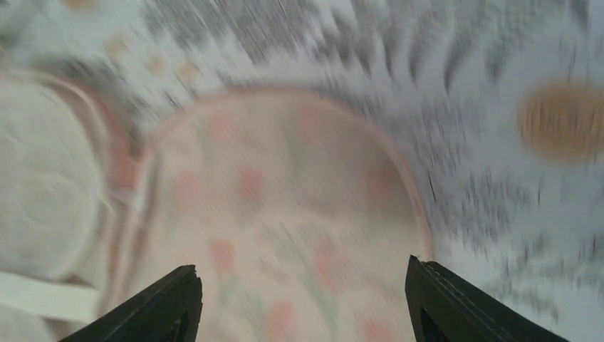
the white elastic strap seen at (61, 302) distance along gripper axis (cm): 7.2
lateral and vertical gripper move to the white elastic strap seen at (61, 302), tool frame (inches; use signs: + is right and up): [-6.6, -3.7]
